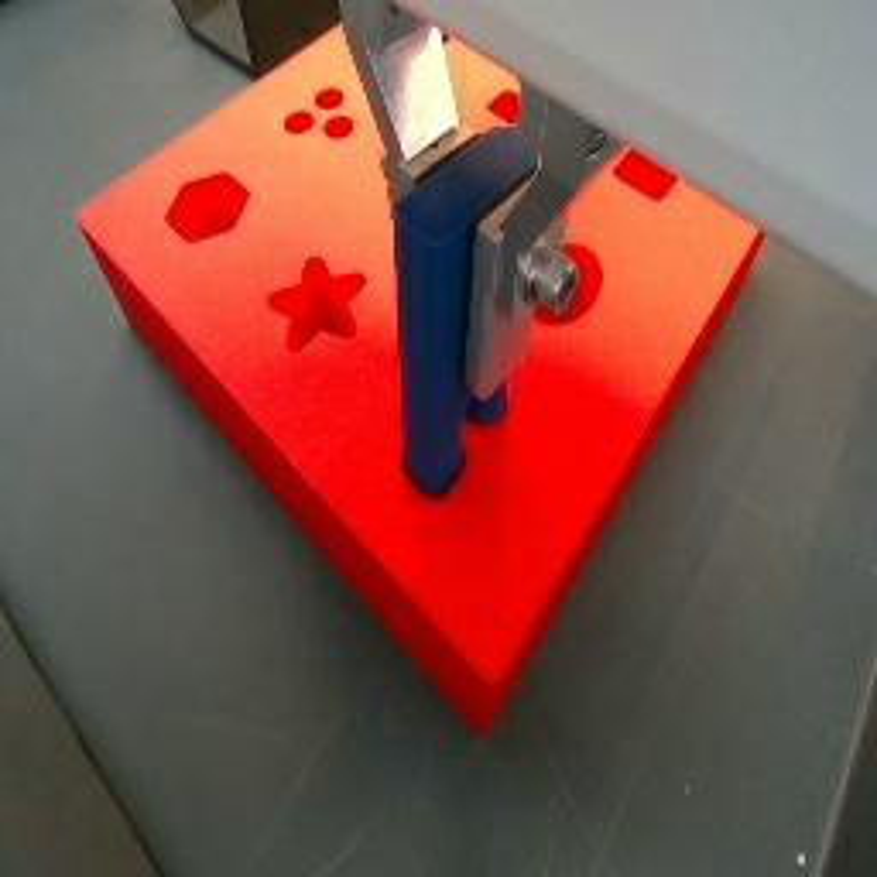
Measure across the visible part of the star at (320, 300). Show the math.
True size ≈ 3.3 cm
Opposite edges: (277, 312), (360, 290)
Size in the image = √((360 − 277)² + (312 − 290)²) = 86 px
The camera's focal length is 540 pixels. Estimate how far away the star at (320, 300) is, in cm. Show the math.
Distance = focal length × true size ÷ size in the image = 540 × 3.3 ÷ 86 = 20.7 cm
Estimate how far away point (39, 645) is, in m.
0.200
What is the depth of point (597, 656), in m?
0.194
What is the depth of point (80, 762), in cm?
17.1
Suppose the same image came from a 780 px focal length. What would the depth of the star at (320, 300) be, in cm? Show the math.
Distance = focal length × true size ÷ size in the image = 780 × 3.3 ÷ 86 = 29.9 cm
